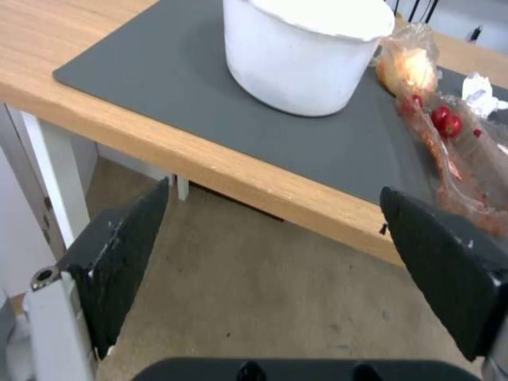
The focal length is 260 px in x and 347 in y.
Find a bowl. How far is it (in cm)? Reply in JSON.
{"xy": [304, 53], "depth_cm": 26.4}
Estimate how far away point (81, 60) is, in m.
0.304
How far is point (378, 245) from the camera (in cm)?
24.7
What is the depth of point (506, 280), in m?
0.069
